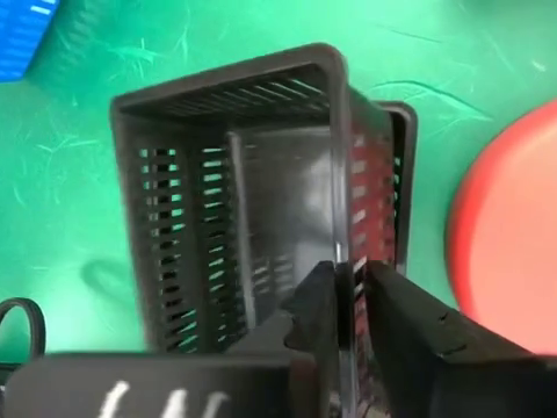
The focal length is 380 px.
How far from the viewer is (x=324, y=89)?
11.8 cm

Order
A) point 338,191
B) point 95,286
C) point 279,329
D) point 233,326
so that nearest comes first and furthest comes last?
point 279,329 < point 338,191 < point 233,326 < point 95,286

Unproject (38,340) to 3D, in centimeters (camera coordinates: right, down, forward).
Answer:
(-15.1, 8.3, 25.1)

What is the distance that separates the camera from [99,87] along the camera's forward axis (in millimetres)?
231

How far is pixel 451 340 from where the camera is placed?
0.194ft

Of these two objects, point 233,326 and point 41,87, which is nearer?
point 233,326

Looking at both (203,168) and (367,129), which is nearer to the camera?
(367,129)

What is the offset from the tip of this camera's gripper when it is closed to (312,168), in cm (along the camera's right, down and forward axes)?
(-0.5, -3.8, 6.3)

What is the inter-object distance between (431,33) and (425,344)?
161 millimetres

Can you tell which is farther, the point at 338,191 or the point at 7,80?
the point at 7,80

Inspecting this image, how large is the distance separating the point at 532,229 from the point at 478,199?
0.025m

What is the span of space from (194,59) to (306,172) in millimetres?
95

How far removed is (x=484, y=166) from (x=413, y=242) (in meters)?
0.051

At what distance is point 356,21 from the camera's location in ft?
0.597

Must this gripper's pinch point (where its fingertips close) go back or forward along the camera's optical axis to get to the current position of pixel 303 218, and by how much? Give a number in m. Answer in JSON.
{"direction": "forward", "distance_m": 0.073}

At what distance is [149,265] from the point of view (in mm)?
166

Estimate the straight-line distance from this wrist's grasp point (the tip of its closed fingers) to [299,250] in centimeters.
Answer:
8.0

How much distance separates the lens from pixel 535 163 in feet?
0.483

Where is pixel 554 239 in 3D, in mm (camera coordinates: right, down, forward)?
(117, 13, 148)

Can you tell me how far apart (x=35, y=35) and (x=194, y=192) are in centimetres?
13.8

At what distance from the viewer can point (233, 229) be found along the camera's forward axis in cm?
19.7

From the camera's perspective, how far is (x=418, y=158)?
0.183m

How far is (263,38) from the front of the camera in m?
0.197

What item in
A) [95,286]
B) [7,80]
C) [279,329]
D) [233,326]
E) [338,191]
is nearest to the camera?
[279,329]

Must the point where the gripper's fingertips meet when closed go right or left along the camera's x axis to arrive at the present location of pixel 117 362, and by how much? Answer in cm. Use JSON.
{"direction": "left", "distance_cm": 3.6}

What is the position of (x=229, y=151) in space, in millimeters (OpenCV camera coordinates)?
(-24, -28, 188)

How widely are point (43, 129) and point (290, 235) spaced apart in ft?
0.577
